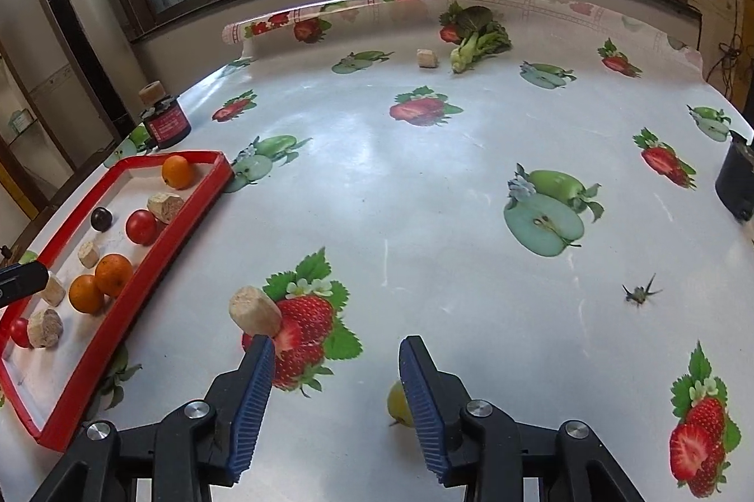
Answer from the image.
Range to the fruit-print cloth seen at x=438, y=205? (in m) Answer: 0.234 meters
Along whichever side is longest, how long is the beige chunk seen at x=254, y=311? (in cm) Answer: 3.5 centimeters
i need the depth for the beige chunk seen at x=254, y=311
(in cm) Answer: 18.3 centimeters
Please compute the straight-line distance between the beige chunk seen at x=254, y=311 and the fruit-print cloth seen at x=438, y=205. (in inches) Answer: 5.6 inches
